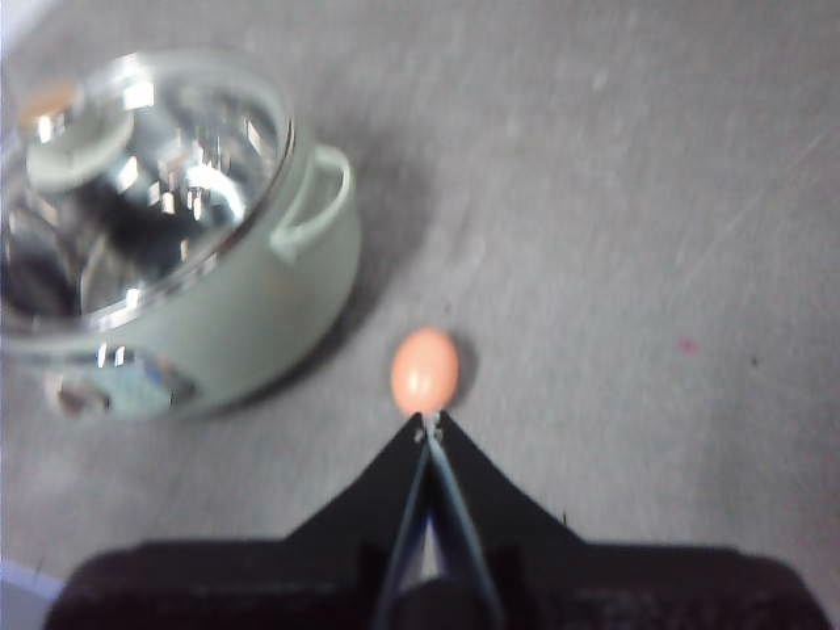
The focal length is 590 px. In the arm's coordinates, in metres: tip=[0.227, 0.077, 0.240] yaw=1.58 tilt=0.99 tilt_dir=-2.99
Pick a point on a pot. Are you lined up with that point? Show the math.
Pot: pixel (172, 236)
Going straight down, the gripper lands at: (512, 601)
Gap right in the picture ≈ -0.260 m
Gap up in the picture ≈ 0.274 m
Picture right, in the arm's axes = (cos(yaw), sin(yaw)) = (cos(1.58), sin(1.58)) = (-0.009, 1.000)
Picture up, in the arm's axes = (-sin(yaw), cos(yaw)) = (-1.000, -0.009)
Move = gap right * picture right + gap up * picture up = -0.260 * (-0.009, 1.000) + 0.274 * (-1.000, -0.009) = (-0.272, -0.262) m
Goal = tip + move = (0.227, 0.077) + (-0.272, -0.262) = (-0.045, -0.185) m
Length of the move = sqrt((-0.272)^2 + (-0.262)^2) = 0.378 m
Lined up (within 0.02 m)? 0.378 >= 0.02, so no
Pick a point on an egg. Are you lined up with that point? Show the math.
Egg: pixel (423, 369)
Going straight down, the gripper lands at: (512, 601)
Gap right in the picture ≈ -0.044 m
Gap up in the picture ≈ 0.124 m
Picture right, in the arm's axes = (cos(yaw), sin(yaw)) = (cos(1.58), sin(1.58)) = (-0.009, 1.000)
Picture up, in the arm's axes = (-sin(yaw), cos(yaw)) = (-1.000, -0.009)
Move = gap right * picture right + gap up * picture up = -0.044 * (-0.009, 1.000) + 0.124 * (-1.000, -0.009) = (-0.124, -0.045) m
Goal = tip + move = (0.227, 0.077) + (-0.124, -0.045) = (0.103, 0.032) m
Length of the move = sqrt((-0.124)^2 + (-0.045)^2) = 0.132 m
Lined up (within 0.02 m)? 0.132 >= 0.02, so no
